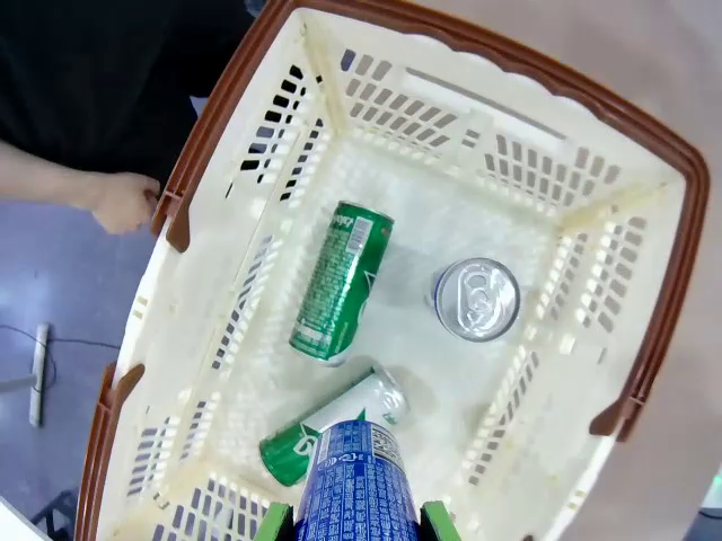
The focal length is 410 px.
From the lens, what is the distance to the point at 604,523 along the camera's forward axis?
0.323m

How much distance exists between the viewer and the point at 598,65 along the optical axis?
298mm

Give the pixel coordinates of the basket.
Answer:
(666, 224)

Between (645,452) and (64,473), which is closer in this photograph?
(645,452)

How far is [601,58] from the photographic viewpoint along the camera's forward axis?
0.296 meters

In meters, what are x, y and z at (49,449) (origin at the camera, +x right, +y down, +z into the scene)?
(-1.117, 0.619, 1.065)

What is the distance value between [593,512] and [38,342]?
4.659ft

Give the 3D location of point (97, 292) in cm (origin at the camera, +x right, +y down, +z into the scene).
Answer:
(-75.1, 4.5, 100.3)

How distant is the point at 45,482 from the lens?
109.2 centimetres

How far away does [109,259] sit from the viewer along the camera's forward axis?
991 millimetres

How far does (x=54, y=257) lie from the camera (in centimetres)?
100.0

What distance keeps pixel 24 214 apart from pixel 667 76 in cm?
153.2

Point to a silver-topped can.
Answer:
[476,296]

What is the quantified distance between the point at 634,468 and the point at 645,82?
1.254 ft

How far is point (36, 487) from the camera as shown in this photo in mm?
1098

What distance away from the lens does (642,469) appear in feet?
1.025

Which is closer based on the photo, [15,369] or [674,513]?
[674,513]

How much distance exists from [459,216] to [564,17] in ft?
0.732

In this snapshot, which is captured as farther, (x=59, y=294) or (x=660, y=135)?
(x=59, y=294)
